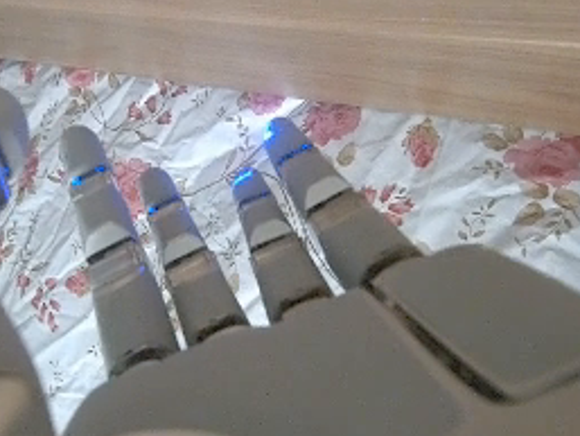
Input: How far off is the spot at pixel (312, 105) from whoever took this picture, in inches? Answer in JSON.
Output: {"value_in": 23.0}
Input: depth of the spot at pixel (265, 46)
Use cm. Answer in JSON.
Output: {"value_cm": 46.5}
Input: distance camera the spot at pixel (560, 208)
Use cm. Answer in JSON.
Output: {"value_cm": 48.9}
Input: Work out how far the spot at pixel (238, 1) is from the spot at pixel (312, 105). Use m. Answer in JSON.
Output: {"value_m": 0.204}
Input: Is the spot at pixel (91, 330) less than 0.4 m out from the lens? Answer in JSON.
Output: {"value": false}
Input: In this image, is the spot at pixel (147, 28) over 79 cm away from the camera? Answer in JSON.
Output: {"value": false}
